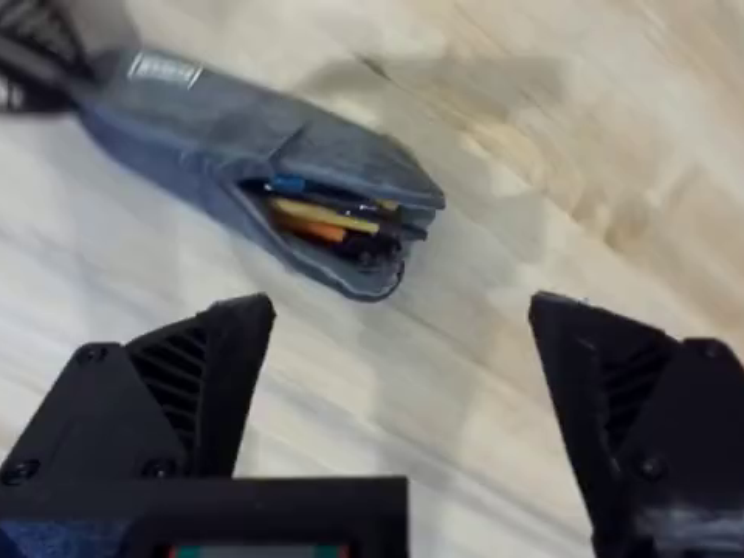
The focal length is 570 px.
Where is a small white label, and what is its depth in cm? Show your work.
Location: (152, 67)
Opposite edges: (132, 65), (199, 76)
Span in pixels = sqrt((199 - 132)**2 + (76 - 65)**2) = 68 px
Actual span ~ 4.0 cm
Distance = focal length * actual span / span in pixels = 570 * 4.0 / 68 = 33.5 cm
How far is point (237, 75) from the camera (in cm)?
38.2
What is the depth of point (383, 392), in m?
0.462
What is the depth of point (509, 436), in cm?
48.7
